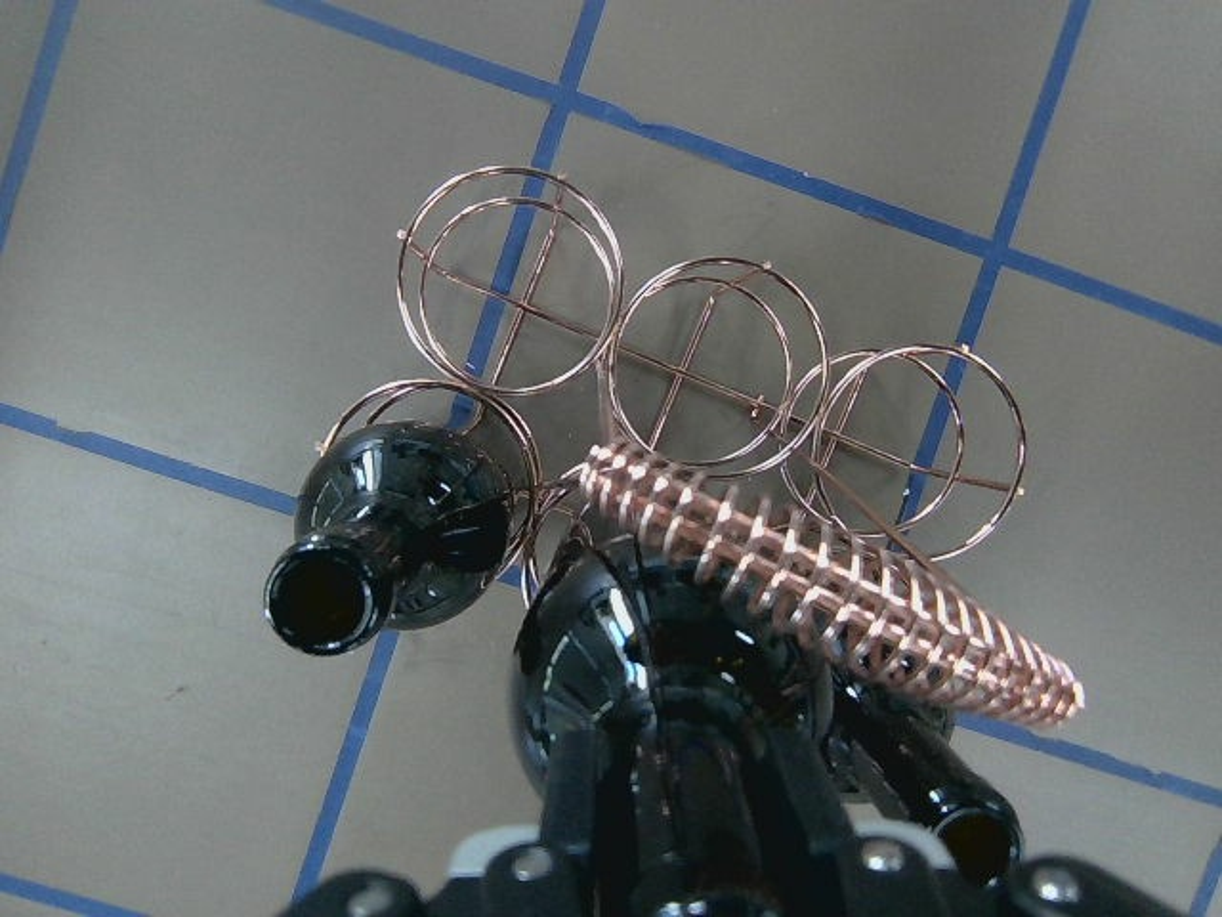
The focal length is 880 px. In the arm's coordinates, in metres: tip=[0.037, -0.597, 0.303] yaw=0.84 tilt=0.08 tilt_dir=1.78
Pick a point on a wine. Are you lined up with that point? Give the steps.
Wine: at (610, 648)
Going straight down, the gripper lands at: (682, 784)
Error right in the image ≈ -0.012 m
Error up in the image ≈ 0.019 m
Image right, in the arm's axes = (cos(yaw), sin(yaw)) = (cos(0.84), sin(0.84)) = (0.667, 0.745)
Image up, in the arm's axes = (-sin(yaw), cos(yaw)) = (-0.745, 0.667)
Move = error right * image right + error up * image up = -0.012 * (0.667, 0.745) + 0.019 * (-0.745, 0.667) = (-0.022, 0.004) m
Goal = tip + move = (0.037, -0.597) + (-0.022, 0.004) = (0.015, -0.593) m
Length of the move = sqrt((-0.022)^2 + 0.004^2) = 0.022 m
Lined up (within 0.02 m)? 0.022 >= 0.02, so no
